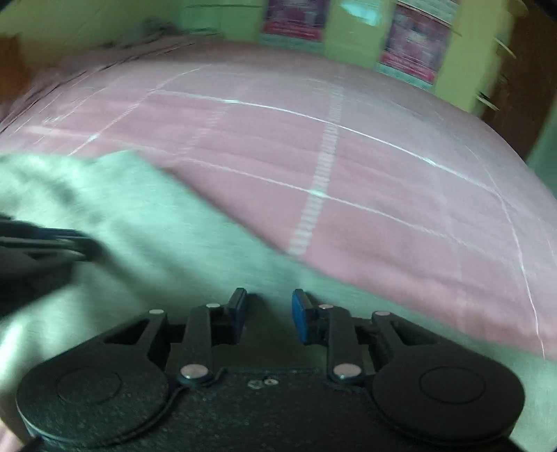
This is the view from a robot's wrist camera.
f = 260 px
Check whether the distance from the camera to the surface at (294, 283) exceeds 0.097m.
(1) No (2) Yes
2
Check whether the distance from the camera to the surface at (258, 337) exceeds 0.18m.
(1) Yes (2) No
2
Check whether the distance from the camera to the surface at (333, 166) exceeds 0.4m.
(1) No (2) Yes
1
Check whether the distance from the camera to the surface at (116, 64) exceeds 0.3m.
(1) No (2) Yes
2
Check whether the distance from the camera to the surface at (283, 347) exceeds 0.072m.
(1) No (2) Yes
2
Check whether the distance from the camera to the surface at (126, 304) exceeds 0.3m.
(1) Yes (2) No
2
